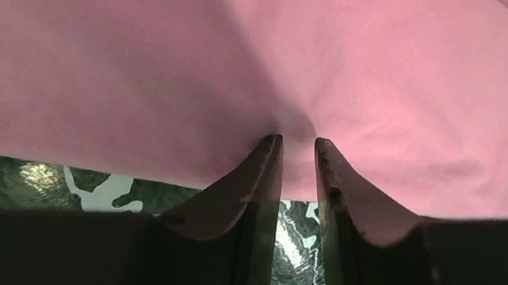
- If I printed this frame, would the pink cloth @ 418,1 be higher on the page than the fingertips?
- Yes
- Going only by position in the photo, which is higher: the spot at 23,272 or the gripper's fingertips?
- The gripper's fingertips
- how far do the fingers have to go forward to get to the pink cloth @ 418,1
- About 0.044 m
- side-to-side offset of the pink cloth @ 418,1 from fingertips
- Right: 0.045 m
